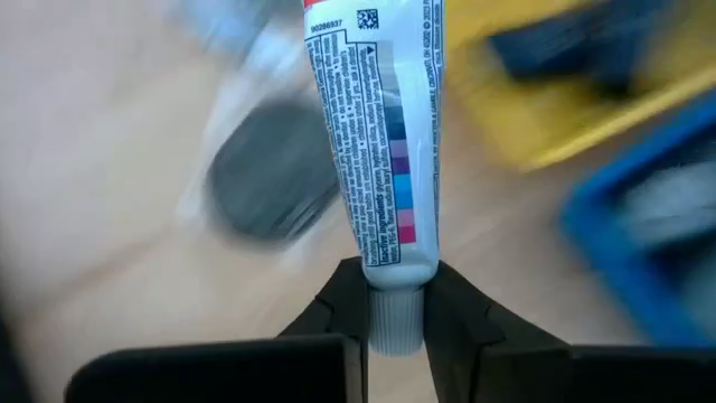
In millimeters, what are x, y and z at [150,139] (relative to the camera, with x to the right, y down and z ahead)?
(-132, -41, 227)

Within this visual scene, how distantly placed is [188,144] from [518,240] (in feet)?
0.672

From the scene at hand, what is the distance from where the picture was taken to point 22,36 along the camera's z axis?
0.242 meters

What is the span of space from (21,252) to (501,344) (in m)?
0.287

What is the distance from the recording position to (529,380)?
4.4 centimetres

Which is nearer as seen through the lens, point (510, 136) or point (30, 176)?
point (510, 136)

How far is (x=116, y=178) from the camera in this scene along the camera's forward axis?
0.225 m

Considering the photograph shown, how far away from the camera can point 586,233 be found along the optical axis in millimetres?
178

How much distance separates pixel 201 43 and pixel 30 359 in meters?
0.220

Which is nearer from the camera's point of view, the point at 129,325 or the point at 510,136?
the point at 510,136

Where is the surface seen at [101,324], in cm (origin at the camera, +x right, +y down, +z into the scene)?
(-15.6, 7.1, 21.5)

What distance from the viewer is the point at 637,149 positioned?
172 millimetres

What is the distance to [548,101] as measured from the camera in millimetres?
207

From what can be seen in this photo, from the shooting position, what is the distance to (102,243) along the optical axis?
22.1 cm

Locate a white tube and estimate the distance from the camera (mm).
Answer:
(378,134), 75 mm

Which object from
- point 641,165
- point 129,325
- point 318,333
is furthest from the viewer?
point 129,325

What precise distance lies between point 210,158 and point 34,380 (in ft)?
0.550

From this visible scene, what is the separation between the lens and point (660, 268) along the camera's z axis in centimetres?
17.1
